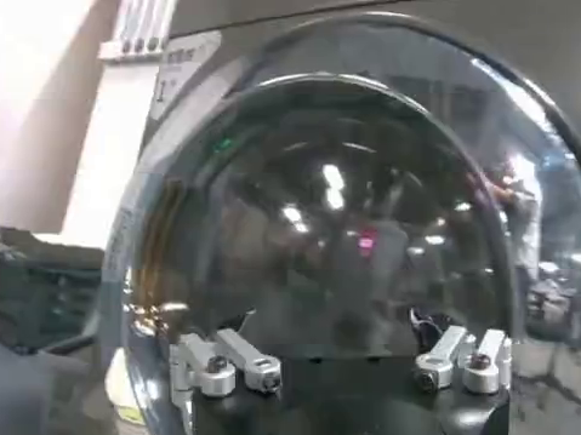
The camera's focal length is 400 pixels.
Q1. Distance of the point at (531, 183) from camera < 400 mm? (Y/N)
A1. Y

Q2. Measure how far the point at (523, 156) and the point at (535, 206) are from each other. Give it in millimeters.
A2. 42 mm

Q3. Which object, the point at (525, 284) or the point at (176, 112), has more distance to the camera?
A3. The point at (176, 112)

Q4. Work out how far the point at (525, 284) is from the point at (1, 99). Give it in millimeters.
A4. 1721 mm

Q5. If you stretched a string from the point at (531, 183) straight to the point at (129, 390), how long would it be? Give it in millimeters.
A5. 479 mm

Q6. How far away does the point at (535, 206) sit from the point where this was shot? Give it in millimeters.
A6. 302 mm

